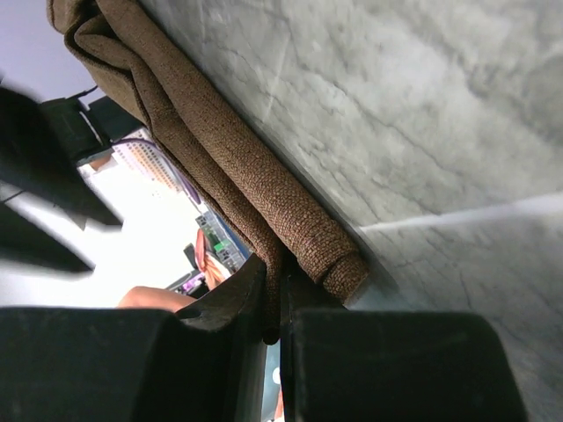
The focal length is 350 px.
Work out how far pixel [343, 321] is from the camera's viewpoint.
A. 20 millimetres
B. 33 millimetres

B.

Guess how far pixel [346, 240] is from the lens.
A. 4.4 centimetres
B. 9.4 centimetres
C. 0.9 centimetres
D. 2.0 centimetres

B.

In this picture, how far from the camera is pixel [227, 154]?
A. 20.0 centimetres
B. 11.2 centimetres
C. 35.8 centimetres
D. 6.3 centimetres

B.

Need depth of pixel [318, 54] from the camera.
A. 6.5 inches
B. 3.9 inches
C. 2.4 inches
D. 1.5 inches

C.

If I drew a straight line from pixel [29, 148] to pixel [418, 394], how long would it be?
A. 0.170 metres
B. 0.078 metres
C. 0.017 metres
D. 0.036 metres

A.

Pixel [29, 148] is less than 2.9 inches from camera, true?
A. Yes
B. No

B.

